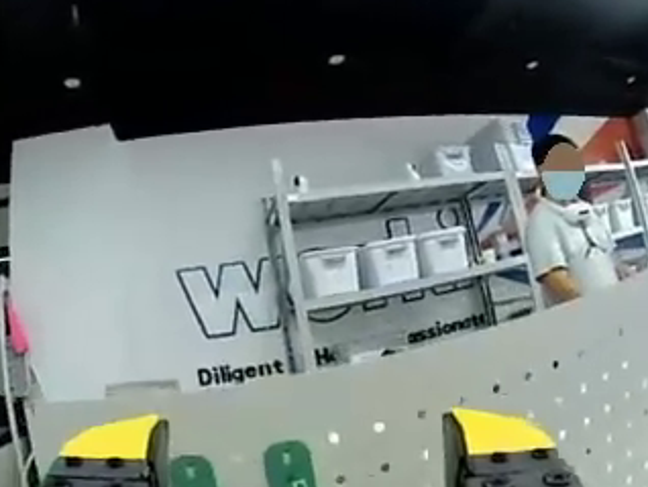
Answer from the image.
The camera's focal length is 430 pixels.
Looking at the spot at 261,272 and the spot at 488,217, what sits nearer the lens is the spot at 261,272.
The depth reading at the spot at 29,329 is 2.16 m.
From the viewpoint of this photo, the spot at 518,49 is 2.76 m away.
